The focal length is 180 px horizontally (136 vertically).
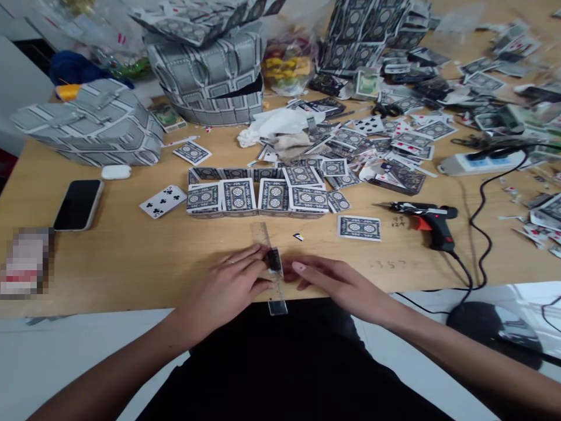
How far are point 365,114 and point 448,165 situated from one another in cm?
24.2

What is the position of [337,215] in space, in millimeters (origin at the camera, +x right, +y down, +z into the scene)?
(108, 12, 382)

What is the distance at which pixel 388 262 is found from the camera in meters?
0.360

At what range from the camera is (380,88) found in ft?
1.746

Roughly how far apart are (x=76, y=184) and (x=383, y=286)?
2.783ft

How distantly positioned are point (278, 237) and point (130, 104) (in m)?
0.444

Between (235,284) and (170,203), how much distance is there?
0.252 meters

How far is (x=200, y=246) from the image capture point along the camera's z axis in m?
0.326

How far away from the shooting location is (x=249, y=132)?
397 mm

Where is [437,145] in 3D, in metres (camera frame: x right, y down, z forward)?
(0.350, -0.197, 0.479)

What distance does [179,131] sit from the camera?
42.5 cm

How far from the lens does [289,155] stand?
40.3cm

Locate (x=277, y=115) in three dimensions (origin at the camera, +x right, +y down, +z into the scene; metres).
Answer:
(-0.009, -0.285, 0.418)

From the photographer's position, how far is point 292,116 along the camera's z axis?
0.418 m

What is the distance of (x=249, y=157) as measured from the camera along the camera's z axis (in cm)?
43.3

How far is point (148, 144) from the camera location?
1.131ft

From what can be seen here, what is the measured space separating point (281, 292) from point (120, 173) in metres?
0.468

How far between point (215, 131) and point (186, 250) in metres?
0.379
